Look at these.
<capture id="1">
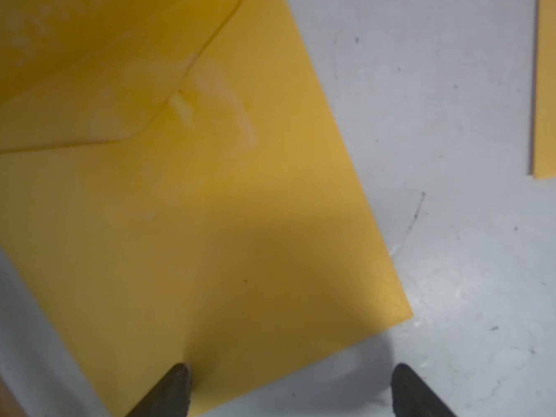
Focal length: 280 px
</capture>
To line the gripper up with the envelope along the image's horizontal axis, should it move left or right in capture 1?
left
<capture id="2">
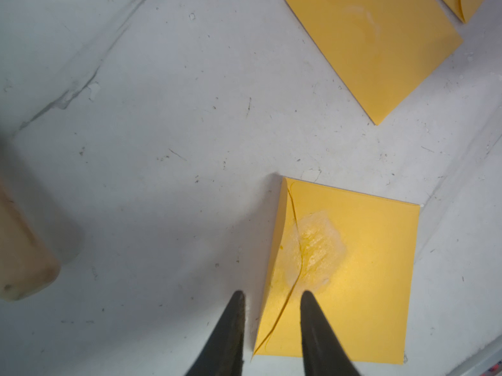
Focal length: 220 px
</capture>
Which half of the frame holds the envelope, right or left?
right
